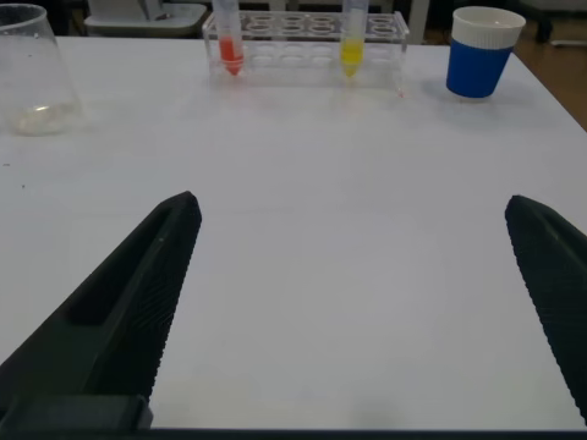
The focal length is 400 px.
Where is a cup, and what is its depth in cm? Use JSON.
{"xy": [493, 29], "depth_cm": 41.8}
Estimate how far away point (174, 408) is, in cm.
22.0
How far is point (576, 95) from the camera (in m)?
2.15
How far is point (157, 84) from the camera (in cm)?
51.1
